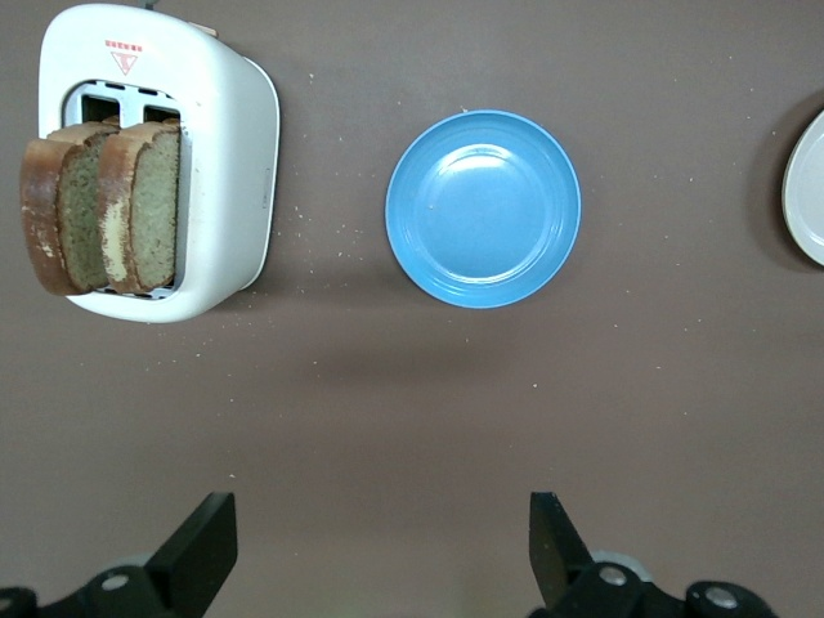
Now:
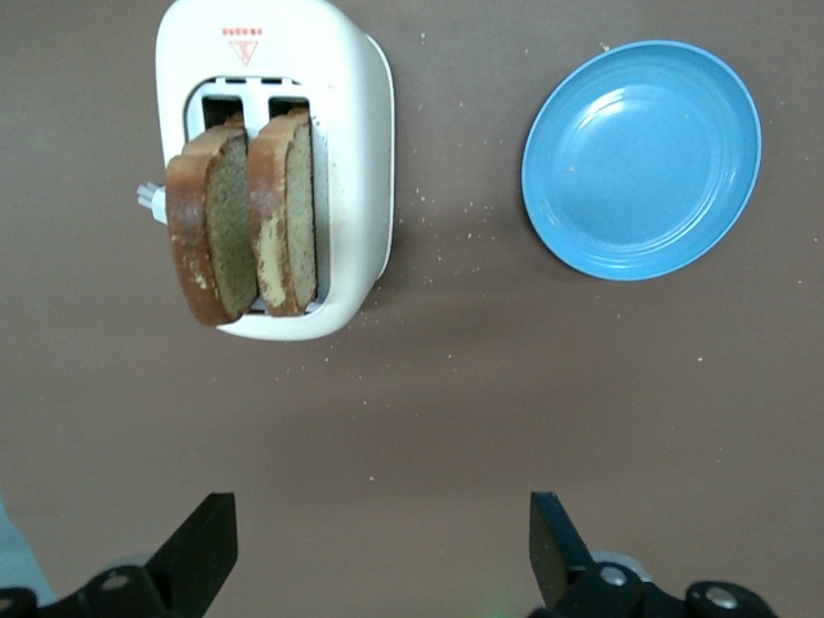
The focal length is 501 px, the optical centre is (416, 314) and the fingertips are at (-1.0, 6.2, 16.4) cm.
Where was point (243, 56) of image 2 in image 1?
[123, 66]
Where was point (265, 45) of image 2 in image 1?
[144, 61]
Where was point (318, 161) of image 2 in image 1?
[184, 165]
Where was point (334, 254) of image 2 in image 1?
[190, 247]
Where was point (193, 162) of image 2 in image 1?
[53, 146]
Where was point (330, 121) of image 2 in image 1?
[196, 133]
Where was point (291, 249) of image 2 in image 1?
[137, 233]
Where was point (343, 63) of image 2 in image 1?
[212, 86]
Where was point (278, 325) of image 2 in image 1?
[134, 305]
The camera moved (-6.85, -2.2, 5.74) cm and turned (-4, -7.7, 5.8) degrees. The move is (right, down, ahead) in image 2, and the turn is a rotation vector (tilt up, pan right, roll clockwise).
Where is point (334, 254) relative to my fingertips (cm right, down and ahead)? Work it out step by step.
Same point in image 1: (190, 247)
Lens distortion: small
Without the rotation = (190, 247) rotated by (4, 7.7, -5.8) degrees = (258, 234)
Shift in x = 258 − 334 = -76 px
Pixels from centre = 258 − 416 = -158 px
Depth = (focal length × move right − pixels from centre × move ahead) ÷ shift = (501 × (-6.85) − (-158) × 5.74) ÷ (-76) = (-3431.85 − (-906.92)) ÷ (-76) = -2524.93 ÷ (-76) = 33.2 cm
Right of the camera = (x − centre x) × depth ÷ focal length = (334 − 416) × 33.2 ÷ 501 = -5.4 cm
Down from the camera = (y − centre y) × depth ÷ focal length = (254 − 314) × 33.2 ÷ 501 = -4.0 cm
From the fingertips = (right, down, depth) − fingertips = (-5.4, -4.0, 33.2) − (-1.0, 6.2, 16.4) = (-4.4, -10.2, 16.8) cm
Between the fingers? no
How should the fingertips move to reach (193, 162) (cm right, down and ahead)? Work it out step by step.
Same point in image 1: (53, 146)
Lens distortion: small
Without the rotation = (53, 146) rotated by (4, 7.7, -5.8) degrees = (125, 155)
Shift in x = 125 − 193 = -68 px
Pixels from centre = 125 − 416 = -291 px
Depth = (focal length × move right − pixels from centre × move ahead) ÷ shift = (501 × (-6.85) − (-291) × 5.74) ÷ (-68) = (-3431.85 − (-1670.34)) ÷ (-68) = -1761.51 ÷ (-68) = 25.9 cm
Right of the camera = (x − centre x) × depth ÷ focal length = (193 − 416) × 25.9 ÷ 501 = -11.5 cm
Down from the camera = (y − centre y) × depth ÷ focal length = (162 − 314) × 25.9 ÷ 501 = -7.9 cm
From the fingertips = (right, down, depth) − fingertips = (-11.5, -7.9, 25.9) − (-1.0, 6.2, 16.4) = (-10.5, -14.1, 9.5) cm
Between the fingers? no
